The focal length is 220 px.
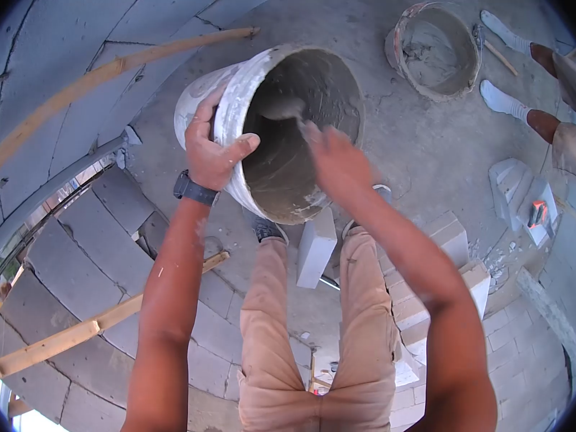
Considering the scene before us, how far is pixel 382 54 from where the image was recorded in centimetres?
49.9

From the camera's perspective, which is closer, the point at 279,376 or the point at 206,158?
the point at 206,158

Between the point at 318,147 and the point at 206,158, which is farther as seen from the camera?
the point at 318,147

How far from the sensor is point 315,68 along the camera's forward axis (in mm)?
372

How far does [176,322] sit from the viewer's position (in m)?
0.260

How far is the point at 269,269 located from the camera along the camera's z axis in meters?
0.732

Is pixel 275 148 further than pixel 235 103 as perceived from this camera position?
Yes

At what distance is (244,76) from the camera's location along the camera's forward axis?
0.243 metres

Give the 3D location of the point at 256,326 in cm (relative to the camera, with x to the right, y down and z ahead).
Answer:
(-8.4, 30.0, 54.8)

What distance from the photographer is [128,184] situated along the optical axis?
2.533ft

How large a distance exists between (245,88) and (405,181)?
70.5cm

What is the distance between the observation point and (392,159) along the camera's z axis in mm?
702

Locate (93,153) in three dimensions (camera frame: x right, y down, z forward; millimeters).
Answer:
(-689, -228, 537)

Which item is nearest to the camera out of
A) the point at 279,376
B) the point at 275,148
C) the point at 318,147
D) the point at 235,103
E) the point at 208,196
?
the point at 235,103

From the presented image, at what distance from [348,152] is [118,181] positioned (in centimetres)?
90.5

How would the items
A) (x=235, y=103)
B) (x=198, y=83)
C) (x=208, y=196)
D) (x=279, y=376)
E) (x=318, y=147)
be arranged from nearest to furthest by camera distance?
(x=235, y=103)
(x=208, y=196)
(x=318, y=147)
(x=198, y=83)
(x=279, y=376)

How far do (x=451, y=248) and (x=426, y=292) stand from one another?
0.640m

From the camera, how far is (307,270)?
74.1 cm

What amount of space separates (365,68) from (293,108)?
1.226 feet

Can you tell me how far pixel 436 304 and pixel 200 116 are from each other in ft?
1.369

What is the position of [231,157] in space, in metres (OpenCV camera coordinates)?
(-0.065, -0.067, 0.244)

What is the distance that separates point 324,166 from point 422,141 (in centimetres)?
54.9

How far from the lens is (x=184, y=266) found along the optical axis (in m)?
0.276
